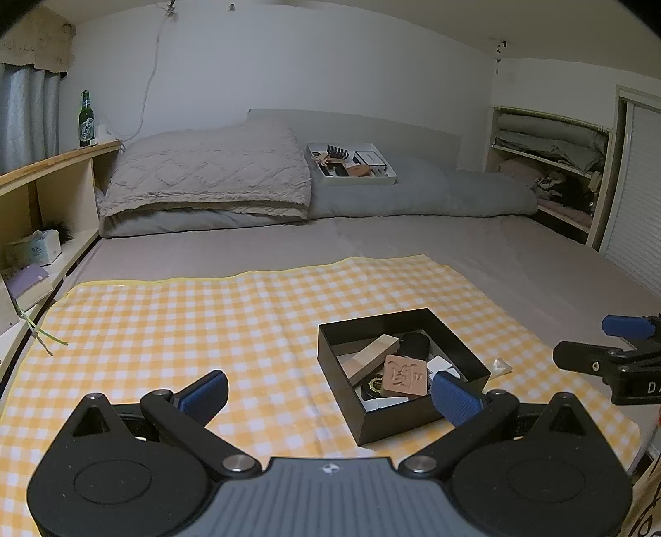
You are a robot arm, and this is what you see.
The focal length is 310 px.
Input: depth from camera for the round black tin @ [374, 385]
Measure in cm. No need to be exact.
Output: 42
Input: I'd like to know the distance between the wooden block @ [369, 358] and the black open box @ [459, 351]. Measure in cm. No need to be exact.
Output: 14
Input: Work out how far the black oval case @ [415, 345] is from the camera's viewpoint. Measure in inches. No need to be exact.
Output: 19
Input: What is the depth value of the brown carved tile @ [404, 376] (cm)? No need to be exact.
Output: 42
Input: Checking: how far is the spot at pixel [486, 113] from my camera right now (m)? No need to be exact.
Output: 1.42
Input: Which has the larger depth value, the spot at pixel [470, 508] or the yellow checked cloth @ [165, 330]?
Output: yellow checked cloth @ [165, 330]
